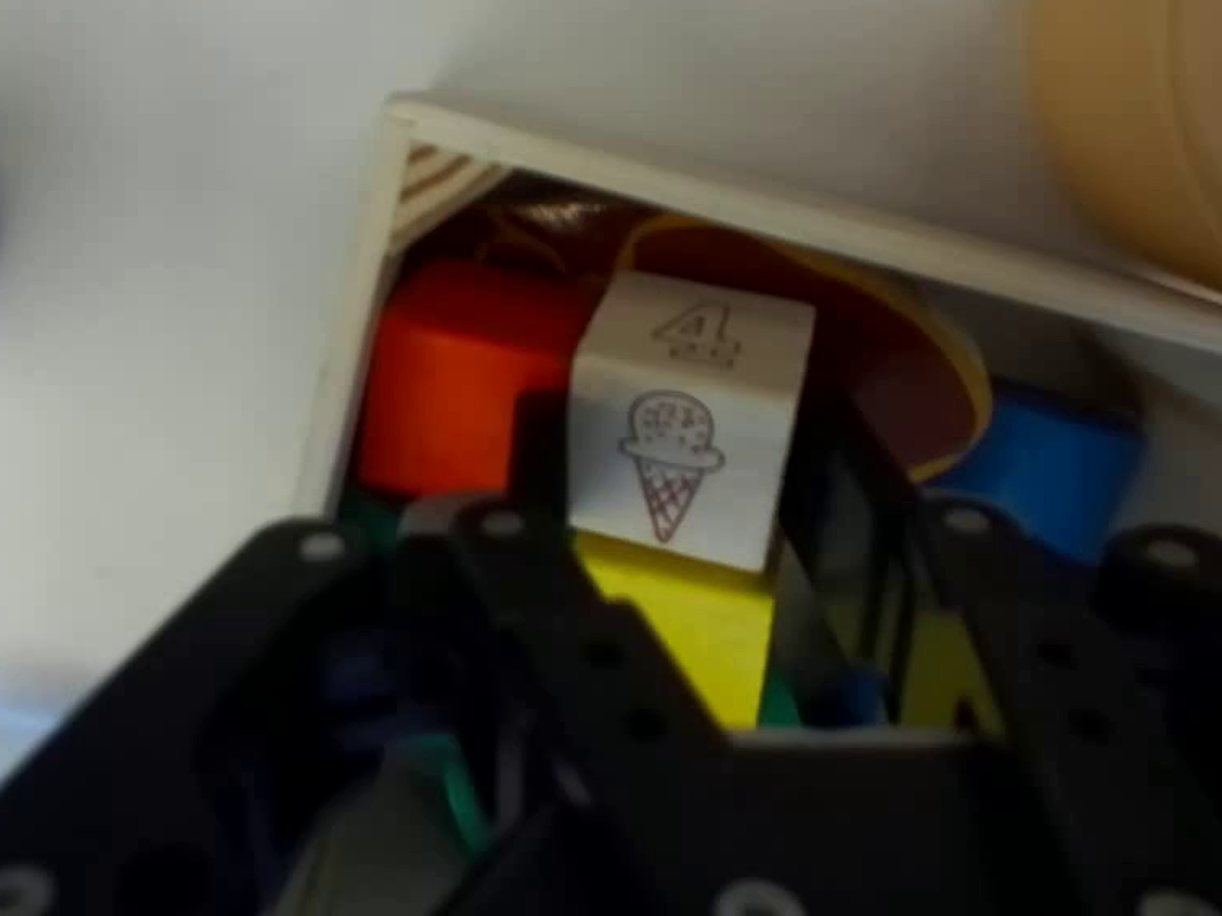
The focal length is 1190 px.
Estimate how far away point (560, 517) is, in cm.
13.2
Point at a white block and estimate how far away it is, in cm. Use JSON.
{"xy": [688, 363], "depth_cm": 15.9}
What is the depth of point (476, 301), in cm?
17.3
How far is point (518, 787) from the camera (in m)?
0.10
